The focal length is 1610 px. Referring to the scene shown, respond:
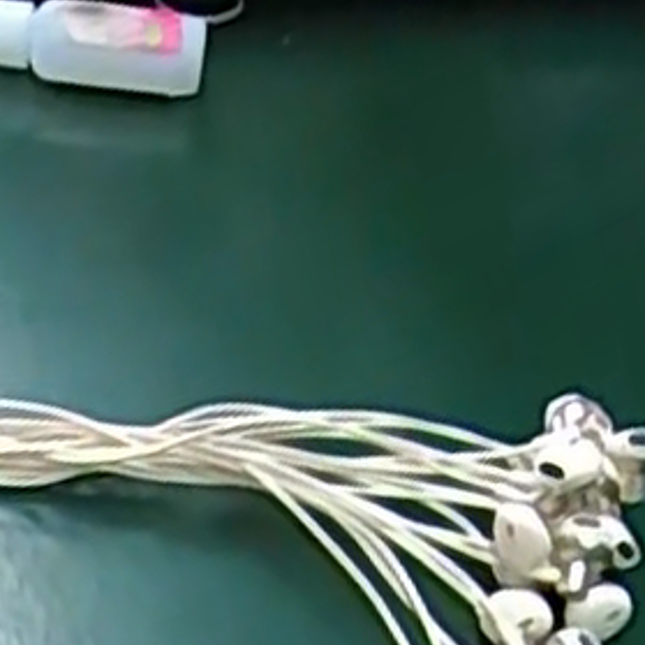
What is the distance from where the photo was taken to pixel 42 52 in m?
0.549

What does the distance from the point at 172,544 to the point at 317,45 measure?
0.270 metres

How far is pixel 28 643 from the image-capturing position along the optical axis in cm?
36.7

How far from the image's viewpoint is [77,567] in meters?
0.395

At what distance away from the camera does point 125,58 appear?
21.49 inches

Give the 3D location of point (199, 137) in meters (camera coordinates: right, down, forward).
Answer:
(-0.044, -0.067, 0.587)

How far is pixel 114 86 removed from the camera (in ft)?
1.822

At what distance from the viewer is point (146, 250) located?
2.071 ft

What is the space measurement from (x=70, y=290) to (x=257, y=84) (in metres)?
0.118

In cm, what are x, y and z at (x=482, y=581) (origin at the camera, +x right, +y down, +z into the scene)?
(3.8, 6.2, 38.5)

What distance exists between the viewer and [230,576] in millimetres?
401

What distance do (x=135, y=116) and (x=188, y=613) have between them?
231 mm

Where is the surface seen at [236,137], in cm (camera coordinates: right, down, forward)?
(-3.2, -6.8, 60.2)

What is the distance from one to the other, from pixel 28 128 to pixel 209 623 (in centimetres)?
24.5

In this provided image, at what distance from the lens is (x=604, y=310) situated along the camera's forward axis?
548mm

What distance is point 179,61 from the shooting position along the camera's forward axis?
1.810ft
